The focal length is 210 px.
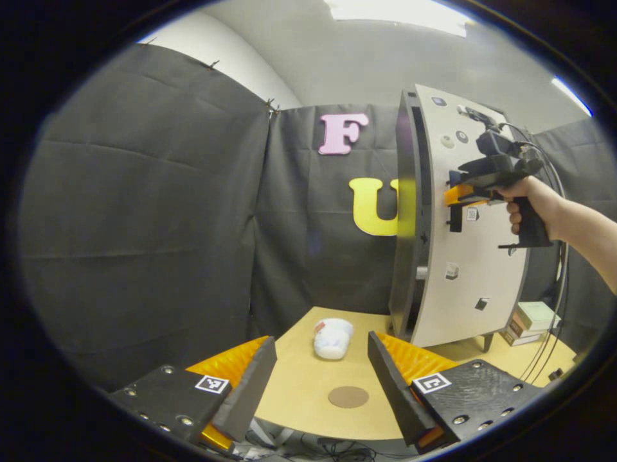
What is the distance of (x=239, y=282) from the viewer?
3.384 ft

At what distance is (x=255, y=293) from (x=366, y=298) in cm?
64.6

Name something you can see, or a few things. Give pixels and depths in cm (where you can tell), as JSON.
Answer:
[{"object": "round brown coaster", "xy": [348, 396]}, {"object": "counter", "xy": [303, 391]}, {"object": "white pouch", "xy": [332, 338], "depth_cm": 54.2}]

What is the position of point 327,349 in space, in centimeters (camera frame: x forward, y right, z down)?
(51.4, 5.1, 40.0)

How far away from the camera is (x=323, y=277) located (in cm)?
105.8

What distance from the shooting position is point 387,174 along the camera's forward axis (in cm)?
98.4

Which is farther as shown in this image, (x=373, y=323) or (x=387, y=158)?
(x=387, y=158)

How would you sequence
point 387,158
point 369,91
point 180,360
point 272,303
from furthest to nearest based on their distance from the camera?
point 369,91
point 272,303
point 387,158
point 180,360

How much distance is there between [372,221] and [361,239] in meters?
0.113

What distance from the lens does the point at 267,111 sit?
3.962ft

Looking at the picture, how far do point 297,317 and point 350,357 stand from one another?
0.612 m

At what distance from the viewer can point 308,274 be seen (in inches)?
42.61

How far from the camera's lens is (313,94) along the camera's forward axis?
2355mm

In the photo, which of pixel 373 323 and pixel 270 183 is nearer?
pixel 373 323

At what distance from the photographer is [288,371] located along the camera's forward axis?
458mm

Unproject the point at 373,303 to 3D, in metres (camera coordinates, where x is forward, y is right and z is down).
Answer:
(0.984, 0.341, 0.439)

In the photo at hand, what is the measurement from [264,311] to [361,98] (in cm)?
303.2

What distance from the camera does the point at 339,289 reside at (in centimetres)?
103.5
